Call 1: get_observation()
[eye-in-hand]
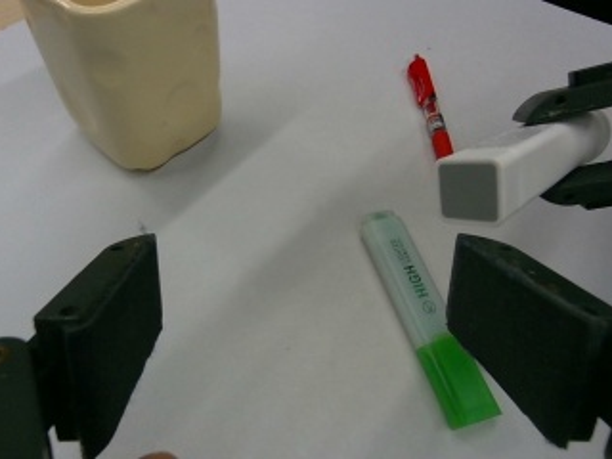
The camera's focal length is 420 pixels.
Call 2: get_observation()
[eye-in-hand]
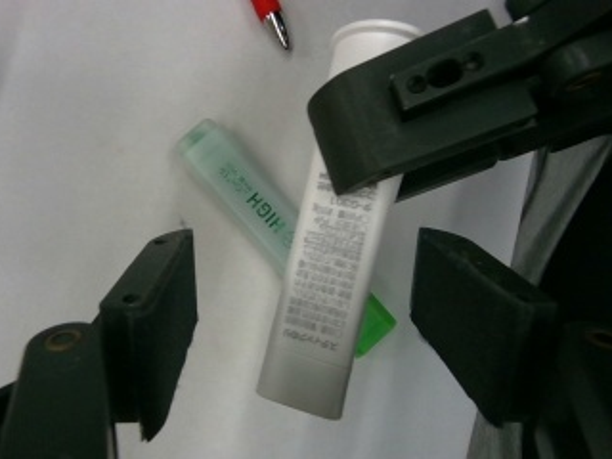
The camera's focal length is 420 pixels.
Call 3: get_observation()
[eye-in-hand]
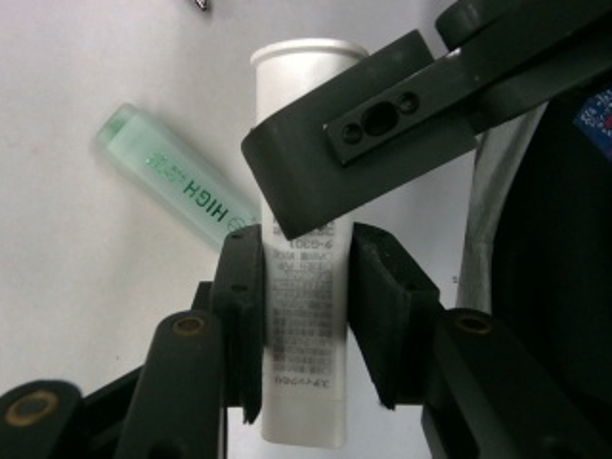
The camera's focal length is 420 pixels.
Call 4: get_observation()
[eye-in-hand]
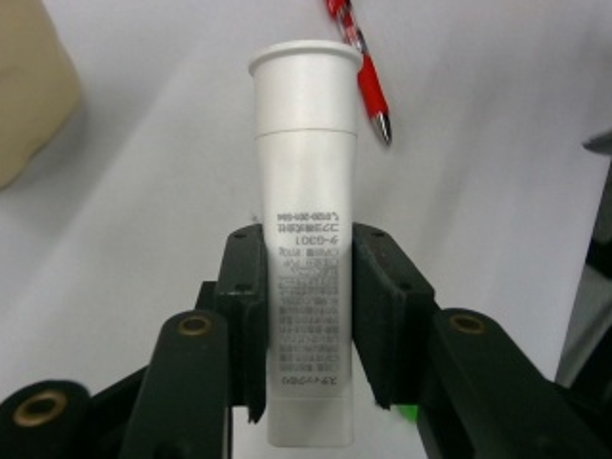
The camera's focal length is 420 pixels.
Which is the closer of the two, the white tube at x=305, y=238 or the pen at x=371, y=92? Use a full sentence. Looking at the white tube at x=305, y=238 and the pen at x=371, y=92, what sits nearer the lens is the white tube.
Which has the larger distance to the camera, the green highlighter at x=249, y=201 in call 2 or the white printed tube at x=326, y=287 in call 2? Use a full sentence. When the green highlighter at x=249, y=201 in call 2 and the white printed tube at x=326, y=287 in call 2 are compared by camera distance, the farther is the green highlighter.
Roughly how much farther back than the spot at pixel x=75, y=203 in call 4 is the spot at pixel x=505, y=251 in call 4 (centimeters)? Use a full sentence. The spot at pixel x=505, y=251 in call 4 sits deeper in the scene than the spot at pixel x=75, y=203 in call 4, by 3.2 centimetres.
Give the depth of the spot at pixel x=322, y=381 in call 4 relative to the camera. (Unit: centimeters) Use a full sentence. The distance from the camera to the spot at pixel x=322, y=381 in call 4 is 9.1 centimetres.
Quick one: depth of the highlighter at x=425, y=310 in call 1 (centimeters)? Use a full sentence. The camera's distance to the highlighter at x=425, y=310 in call 1 comes out to 22.1 centimetres.
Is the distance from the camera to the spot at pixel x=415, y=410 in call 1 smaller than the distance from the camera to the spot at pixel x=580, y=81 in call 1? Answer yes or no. no
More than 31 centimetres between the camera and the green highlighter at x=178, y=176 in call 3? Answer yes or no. no
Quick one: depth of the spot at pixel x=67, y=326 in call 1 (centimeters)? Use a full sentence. The spot at pixel x=67, y=326 in call 1 sits 6.2 centimetres from the camera.
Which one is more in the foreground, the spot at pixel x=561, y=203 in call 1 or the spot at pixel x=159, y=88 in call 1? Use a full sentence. Between the spot at pixel x=561, y=203 in call 1 and the spot at pixel x=159, y=88 in call 1, the one more in the foreground is the spot at pixel x=561, y=203 in call 1.
